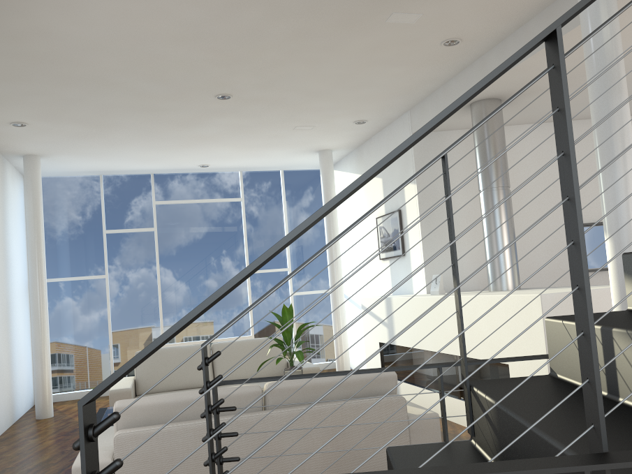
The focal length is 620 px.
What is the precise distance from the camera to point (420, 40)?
12.3 ft

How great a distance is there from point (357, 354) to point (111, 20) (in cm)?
468

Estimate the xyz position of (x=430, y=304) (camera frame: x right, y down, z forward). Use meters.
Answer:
(0.81, 0.47, 4.36)

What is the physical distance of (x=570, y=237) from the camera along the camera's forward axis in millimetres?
922

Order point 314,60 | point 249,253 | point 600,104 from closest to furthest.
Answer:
1. point 600,104
2. point 314,60
3. point 249,253

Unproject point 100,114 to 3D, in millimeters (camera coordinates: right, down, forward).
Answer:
(-1631, -924, 4711)

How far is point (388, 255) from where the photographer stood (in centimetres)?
582

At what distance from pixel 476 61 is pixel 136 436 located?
3155 mm

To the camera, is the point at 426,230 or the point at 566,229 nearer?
the point at 566,229

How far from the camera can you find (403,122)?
5384 mm

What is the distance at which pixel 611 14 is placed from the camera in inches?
100

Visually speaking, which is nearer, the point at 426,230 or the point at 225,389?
the point at 225,389

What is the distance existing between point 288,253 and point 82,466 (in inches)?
255

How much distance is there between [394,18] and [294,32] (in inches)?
22.1

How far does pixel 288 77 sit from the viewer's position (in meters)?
4.21

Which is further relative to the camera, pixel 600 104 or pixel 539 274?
pixel 539 274

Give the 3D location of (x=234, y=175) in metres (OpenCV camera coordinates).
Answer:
(-0.95, -0.72, 7.30)

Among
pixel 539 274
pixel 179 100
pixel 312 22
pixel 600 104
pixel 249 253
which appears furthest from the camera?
pixel 249 253

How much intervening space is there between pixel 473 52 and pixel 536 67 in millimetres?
438

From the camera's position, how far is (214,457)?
68.2 inches

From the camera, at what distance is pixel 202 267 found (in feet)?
23.3

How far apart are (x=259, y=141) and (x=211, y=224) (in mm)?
1613

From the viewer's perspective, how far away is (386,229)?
583 centimetres
